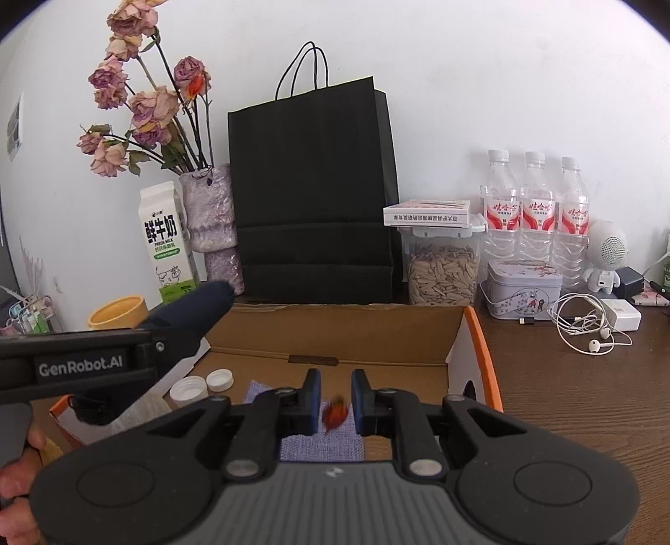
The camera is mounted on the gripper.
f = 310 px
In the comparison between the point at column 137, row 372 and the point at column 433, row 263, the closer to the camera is the point at column 137, row 372.
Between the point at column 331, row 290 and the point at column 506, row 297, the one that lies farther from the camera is the point at column 331, row 290.
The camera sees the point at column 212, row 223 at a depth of 49.1 cm.
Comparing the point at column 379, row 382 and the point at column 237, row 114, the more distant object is the point at column 237, row 114.
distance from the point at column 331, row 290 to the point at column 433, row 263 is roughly 15.8 cm
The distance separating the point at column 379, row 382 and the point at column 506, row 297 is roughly 21.3 cm.
